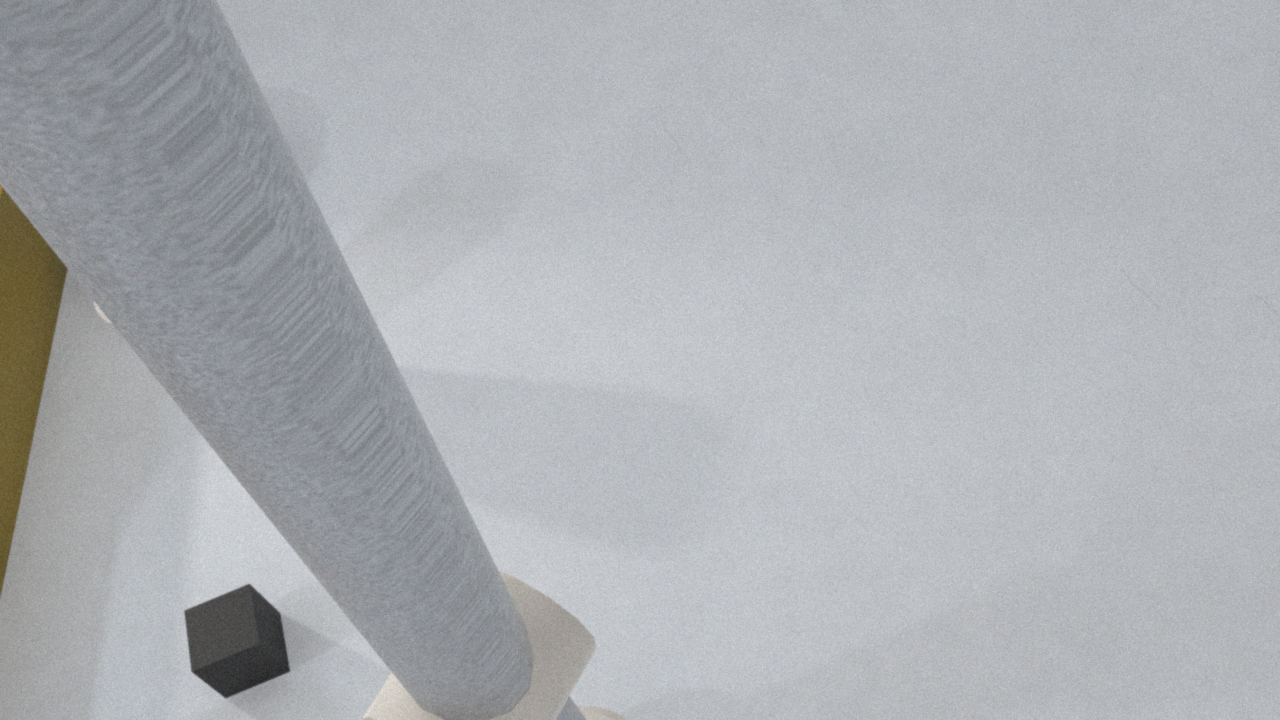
Seen from the camera, the block at (236, 641) lies at a depth of 65.2 cm.
The actual distance between the block at (236, 641) and the surface at (160, 443) is close to 18.3 cm.
The surface at (348, 311) is at a depth of 26.9 cm.
